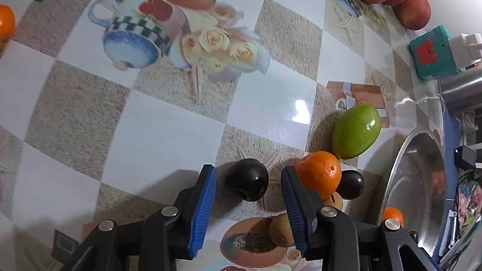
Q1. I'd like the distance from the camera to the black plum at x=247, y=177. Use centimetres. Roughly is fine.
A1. About 12 cm.

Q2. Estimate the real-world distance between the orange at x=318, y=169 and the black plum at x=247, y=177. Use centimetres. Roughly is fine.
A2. About 5 cm.

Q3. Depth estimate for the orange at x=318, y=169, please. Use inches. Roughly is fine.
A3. About 5 in.

